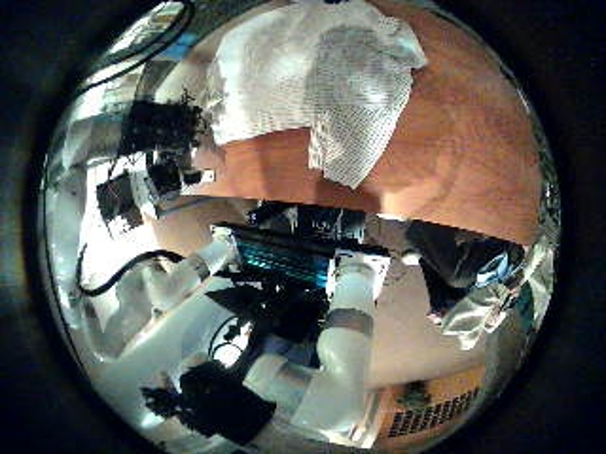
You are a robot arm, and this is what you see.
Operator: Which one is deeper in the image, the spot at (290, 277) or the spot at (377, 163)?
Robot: the spot at (290, 277)
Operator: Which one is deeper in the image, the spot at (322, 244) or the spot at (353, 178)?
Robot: the spot at (322, 244)
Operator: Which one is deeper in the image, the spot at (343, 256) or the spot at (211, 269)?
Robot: the spot at (211, 269)
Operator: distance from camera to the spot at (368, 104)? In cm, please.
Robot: about 15.3 centimetres
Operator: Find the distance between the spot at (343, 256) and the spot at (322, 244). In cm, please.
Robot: about 5.8 centimetres
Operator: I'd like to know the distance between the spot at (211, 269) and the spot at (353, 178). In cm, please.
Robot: about 46.7 centimetres
